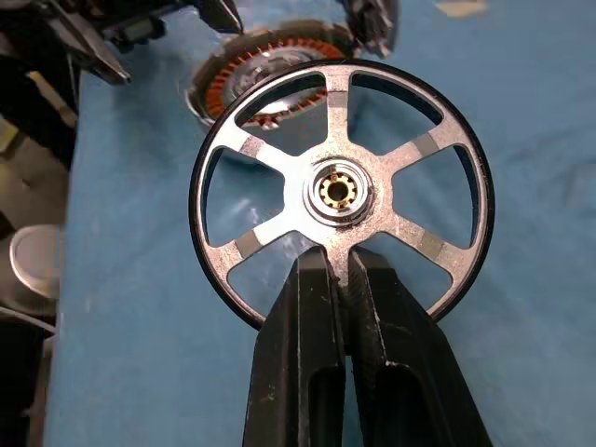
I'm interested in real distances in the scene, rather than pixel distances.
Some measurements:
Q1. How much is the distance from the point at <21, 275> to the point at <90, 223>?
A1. 140 mm.

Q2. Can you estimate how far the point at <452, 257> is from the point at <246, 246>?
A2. 53 mm.

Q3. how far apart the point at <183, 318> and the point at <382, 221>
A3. 129 mm.

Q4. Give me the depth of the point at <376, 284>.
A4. 74 mm.

